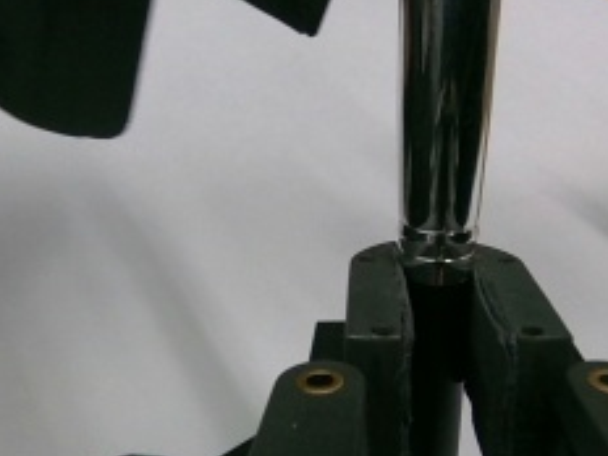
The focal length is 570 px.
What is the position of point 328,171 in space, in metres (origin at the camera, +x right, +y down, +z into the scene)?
(0.014, -0.028, 0.293)

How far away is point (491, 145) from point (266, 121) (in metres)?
0.125

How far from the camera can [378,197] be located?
0.910 ft

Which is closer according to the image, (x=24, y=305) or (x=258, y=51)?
(x=24, y=305)

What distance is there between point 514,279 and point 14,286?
221 mm

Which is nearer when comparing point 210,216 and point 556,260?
point 556,260

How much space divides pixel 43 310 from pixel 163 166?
9.4 cm

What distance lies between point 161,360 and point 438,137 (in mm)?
166

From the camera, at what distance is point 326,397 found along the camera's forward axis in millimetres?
66

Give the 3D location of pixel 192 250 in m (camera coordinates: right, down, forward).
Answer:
(-0.048, 0.010, 0.259)

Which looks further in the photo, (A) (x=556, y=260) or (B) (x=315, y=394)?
(A) (x=556, y=260)

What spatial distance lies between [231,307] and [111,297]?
0.162 feet

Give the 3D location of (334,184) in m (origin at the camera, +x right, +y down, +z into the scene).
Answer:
(0.016, -0.021, 0.285)

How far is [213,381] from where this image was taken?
0.212 meters

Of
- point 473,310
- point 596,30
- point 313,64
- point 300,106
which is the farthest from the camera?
point 596,30

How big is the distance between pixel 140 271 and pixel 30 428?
73mm

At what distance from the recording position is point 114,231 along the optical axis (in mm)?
268

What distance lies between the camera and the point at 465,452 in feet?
0.607

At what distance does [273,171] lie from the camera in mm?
294

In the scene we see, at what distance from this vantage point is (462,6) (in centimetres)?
7.8

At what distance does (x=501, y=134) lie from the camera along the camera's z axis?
309 millimetres

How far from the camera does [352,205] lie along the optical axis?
0.900 feet

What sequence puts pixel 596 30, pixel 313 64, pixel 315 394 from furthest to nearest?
pixel 596 30, pixel 313 64, pixel 315 394
